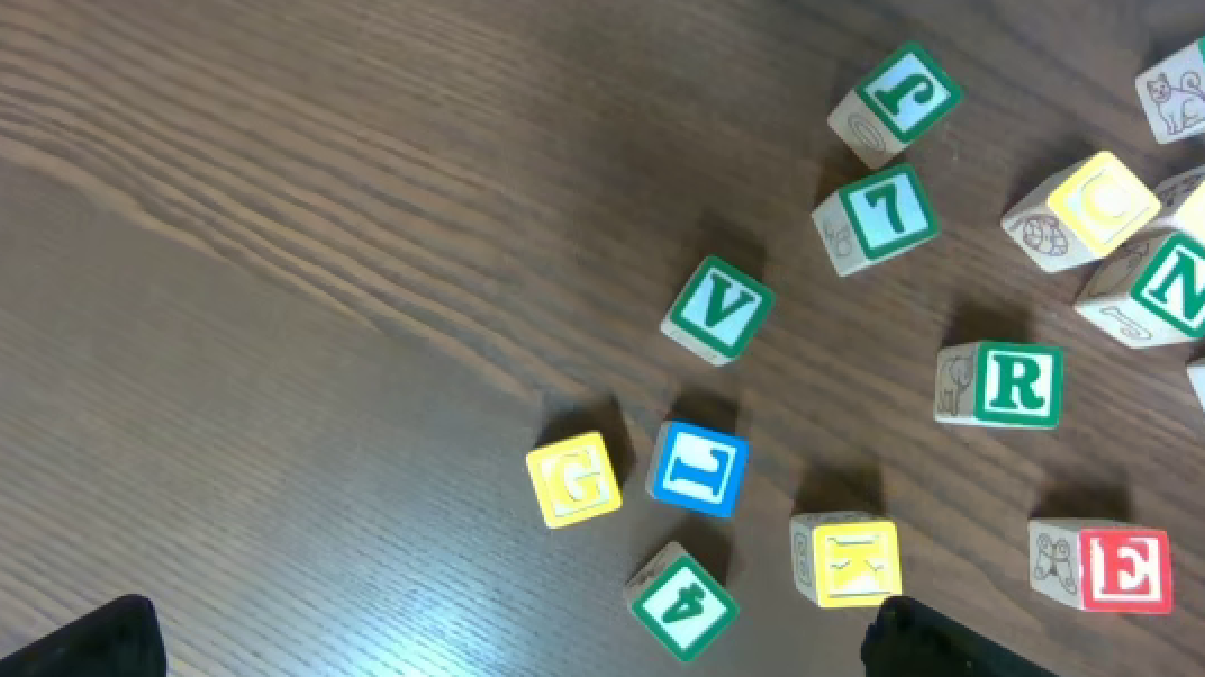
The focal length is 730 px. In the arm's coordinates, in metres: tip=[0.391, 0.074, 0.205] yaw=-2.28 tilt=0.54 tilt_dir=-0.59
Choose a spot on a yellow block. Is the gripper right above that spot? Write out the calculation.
Yellow block: at (569, 464)
Spot straight below the gripper: (536, 509)
Gap right in the image ≈ 0.012 m
Gap up in the image ≈ 0.018 m
Image right, in the arm's axes = (cos(yaw), sin(yaw)) = (cos(-2.28), sin(-2.28)) = (-0.651, -0.759)
Image up, in the arm's axes = (-sin(yaw), cos(yaw)) = (0.759, -0.651)
Move = gap right × image right + gap up × image up = 0.012 × (-0.651, -0.759) + 0.018 × (0.759, -0.651) = (0.006, -0.021) m
Target = tip + move = (0.391, 0.074) + (0.006, -0.021) = (0.397, 0.053) m
Length of the move = √(0.006² + (-0.021)²) = 0.022 m
Lined up (within 0.02 m)? 0.022 ≥ 0.02, so no
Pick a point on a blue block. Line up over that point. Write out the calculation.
Blue block: at (698, 464)
Spot straight below the gripper: (536, 509)
Gap right in the image ≈ 0.060 m
Gap up in the image ≈ 0.019 m
Image right, in the arm's axes = (cos(yaw), sin(yaw)) = (cos(-2.28), sin(-2.28)) = (-0.651, -0.759)
Image up, in the arm's axes = (-sin(yaw), cos(yaw)) = (0.759, -0.651)
Move = gap right × image right + gap up × image up = 0.060 × (-0.651, -0.759) + 0.019 × (0.759, -0.651) = (-0.025, -0.058) m
Target = tip + move = (0.391, 0.074) + (-0.025, -0.058) = (0.366, 0.016) m
Length of the move = √((-0.025)² + (-0.058)²) = 0.063 m
Already lined up (within 0.02 m)? 0.063 ≥ 0.02, so no
